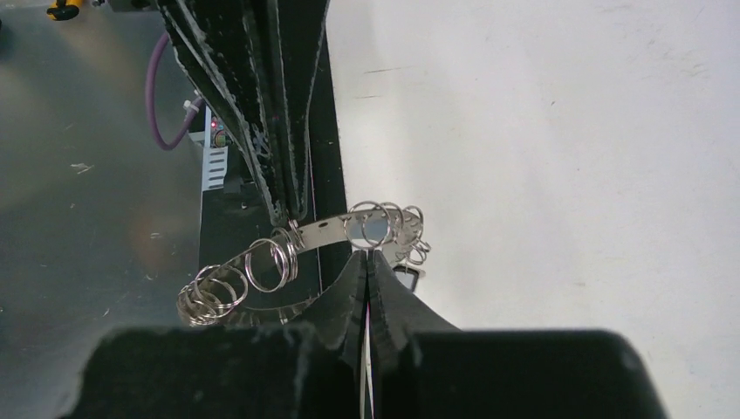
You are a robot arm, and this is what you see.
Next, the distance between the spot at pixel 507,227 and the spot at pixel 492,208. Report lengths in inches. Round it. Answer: ~1 inch
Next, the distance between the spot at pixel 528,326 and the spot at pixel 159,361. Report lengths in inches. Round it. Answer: ~15 inches
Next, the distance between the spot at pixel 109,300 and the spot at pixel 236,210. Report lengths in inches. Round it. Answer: ~6 inches
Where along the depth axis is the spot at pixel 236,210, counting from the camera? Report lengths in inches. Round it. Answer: ~17 inches
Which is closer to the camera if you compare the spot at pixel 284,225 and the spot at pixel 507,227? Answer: The spot at pixel 284,225
